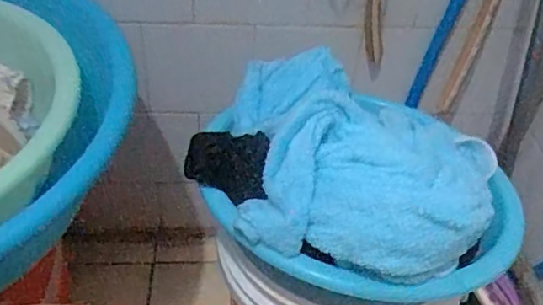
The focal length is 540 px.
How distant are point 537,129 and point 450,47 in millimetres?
182

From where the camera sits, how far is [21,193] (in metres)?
0.443

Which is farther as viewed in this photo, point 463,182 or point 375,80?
point 375,80

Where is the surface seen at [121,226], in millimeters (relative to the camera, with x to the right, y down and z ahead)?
(-264, 130, 958)

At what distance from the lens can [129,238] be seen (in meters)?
0.963

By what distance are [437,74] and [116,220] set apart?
0.582 metres

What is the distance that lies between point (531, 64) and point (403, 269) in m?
0.461

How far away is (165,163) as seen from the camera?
0.877 metres

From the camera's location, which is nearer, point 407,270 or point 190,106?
point 407,270

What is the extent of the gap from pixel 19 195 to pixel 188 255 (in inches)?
22.17

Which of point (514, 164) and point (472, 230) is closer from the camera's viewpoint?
point (472, 230)

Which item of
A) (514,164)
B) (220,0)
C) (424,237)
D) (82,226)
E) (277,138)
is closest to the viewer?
(424,237)

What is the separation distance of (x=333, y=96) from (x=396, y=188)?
0.332 feet

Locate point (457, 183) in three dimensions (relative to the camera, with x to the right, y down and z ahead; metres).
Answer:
(0.156, 0.026, 0.456)

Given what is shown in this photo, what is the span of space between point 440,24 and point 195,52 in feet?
1.138

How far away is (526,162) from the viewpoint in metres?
0.814

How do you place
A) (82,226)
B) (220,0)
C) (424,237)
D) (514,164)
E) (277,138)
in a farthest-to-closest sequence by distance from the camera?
1. (82,226)
2. (514,164)
3. (220,0)
4. (277,138)
5. (424,237)

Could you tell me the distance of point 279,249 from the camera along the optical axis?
1.515ft

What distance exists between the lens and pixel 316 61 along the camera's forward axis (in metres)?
0.645

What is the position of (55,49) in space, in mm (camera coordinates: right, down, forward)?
(-246, -117, 618)

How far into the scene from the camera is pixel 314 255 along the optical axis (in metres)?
0.463

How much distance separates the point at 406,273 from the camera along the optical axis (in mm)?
436

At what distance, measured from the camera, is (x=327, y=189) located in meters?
0.447
